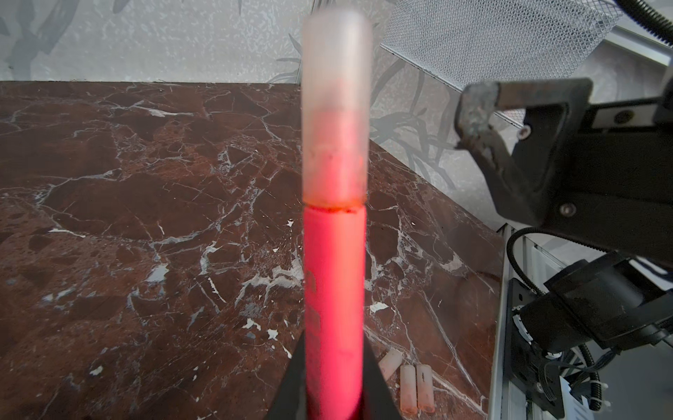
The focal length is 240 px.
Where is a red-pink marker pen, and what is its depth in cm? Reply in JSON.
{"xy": [337, 29], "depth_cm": 4.4}
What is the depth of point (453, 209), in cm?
55.4
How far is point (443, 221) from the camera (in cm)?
50.1
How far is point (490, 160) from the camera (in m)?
0.10
